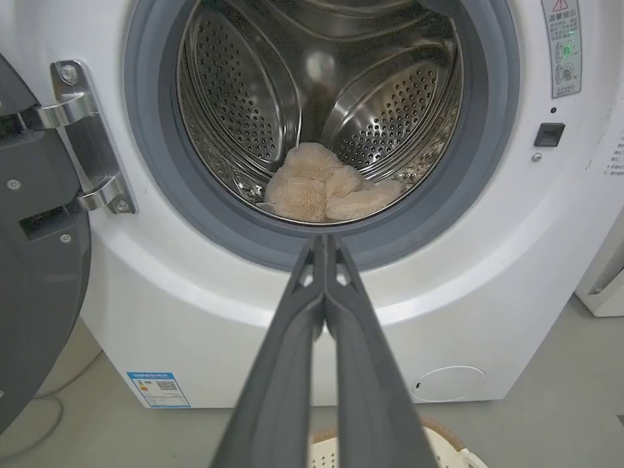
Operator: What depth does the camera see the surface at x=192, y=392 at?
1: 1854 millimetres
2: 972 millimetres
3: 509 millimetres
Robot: 3
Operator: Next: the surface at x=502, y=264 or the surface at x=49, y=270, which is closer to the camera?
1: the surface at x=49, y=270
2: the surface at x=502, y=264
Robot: 1
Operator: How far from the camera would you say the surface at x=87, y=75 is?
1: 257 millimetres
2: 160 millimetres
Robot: 1
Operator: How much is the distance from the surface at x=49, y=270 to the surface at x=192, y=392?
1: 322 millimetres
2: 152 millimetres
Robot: 1
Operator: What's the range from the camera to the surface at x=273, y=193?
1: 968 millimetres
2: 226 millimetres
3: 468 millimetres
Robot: 3
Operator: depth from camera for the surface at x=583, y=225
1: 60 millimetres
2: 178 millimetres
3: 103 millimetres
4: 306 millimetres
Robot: 4
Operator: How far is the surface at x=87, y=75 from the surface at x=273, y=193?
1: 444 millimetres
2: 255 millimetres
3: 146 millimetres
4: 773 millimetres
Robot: 2
